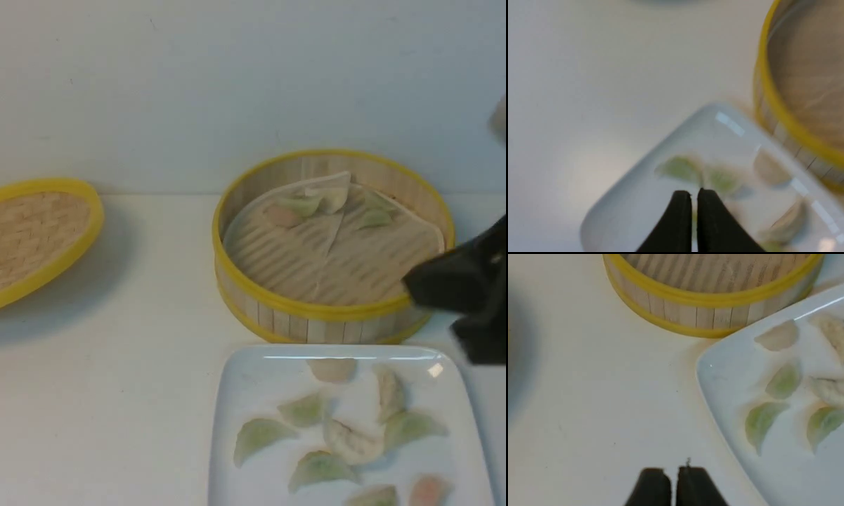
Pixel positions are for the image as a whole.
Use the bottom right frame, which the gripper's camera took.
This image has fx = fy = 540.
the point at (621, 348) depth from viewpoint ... 57.6 cm
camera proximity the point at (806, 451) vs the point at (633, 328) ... the point at (806, 451)
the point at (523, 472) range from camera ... 51.6 cm
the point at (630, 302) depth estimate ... 58.9 cm
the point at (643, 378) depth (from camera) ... 56.0 cm
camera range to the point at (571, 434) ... 53.2 cm
